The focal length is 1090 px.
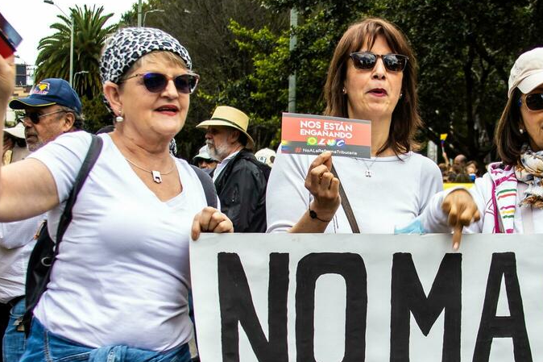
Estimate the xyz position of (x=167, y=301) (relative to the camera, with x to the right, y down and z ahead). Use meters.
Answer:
(-0.28, 0.32, 2.94)

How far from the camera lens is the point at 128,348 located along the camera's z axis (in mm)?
2851

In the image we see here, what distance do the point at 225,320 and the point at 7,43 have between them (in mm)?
913

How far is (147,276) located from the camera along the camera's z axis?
292cm

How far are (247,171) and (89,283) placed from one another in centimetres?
488

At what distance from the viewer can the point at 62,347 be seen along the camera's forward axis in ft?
9.40

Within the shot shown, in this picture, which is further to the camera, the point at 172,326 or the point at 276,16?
the point at 276,16

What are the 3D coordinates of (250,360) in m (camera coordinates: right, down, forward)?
(-0.06, 0.49, 2.95)

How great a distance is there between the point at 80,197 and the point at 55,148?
152mm

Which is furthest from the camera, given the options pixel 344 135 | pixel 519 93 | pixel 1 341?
pixel 1 341

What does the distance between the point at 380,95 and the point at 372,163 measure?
22 cm

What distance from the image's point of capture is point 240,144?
8.40 meters

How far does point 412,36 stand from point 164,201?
816 inches

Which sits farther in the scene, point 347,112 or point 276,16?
point 276,16

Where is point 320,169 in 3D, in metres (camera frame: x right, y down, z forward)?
(0.13, -0.03, 2.79)

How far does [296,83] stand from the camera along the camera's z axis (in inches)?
1264

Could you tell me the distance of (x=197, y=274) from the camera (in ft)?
9.61

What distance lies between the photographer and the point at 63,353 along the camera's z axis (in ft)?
9.37

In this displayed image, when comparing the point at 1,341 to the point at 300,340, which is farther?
the point at 1,341

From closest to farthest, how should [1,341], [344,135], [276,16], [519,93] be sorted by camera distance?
[344,135]
[519,93]
[1,341]
[276,16]

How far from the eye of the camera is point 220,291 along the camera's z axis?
9.68 ft

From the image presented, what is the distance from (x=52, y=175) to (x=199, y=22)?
1780 inches

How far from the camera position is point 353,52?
3.30 meters
